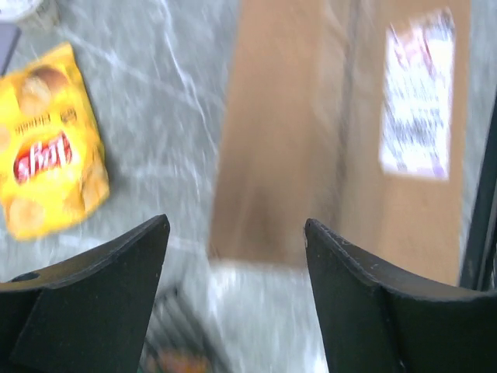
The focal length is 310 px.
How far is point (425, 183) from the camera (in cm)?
22.5
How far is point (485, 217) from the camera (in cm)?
40.1
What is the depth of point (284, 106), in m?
0.235
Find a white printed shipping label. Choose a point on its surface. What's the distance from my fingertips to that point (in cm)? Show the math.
Where the fingertips would meet: pixel (235, 224), depth: about 14.9 cm
White printed shipping label: pixel (415, 147), depth: about 22.9 cm
Ahead = object depth - fingertip depth = 22.9 - 14.9 = 8.0 cm
Right of the fingertips: about 13.3 cm
Down from the fingertips: about -4.9 cm
Distance = sqrt(ahead^2 + right^2 + down^2) = sqrt(8.0^2 + 13.3^2 + (-4.9)^2) = 16.3 cm
